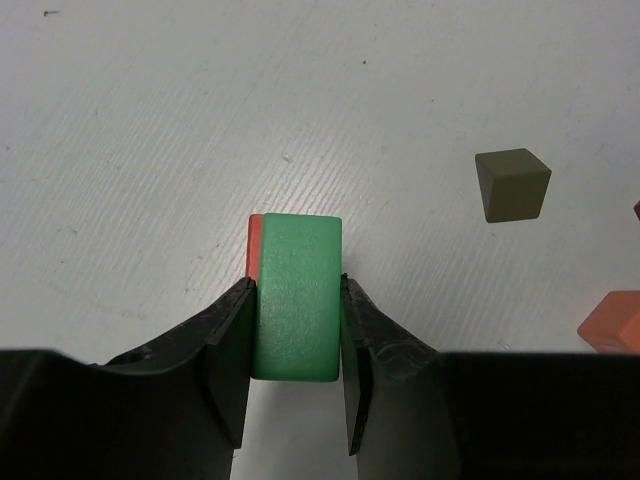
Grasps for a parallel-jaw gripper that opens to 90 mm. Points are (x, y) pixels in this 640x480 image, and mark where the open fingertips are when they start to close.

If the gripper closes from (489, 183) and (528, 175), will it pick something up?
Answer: No

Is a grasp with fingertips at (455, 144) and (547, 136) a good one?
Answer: No

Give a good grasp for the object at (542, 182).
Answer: [[461, 186], [558, 180]]

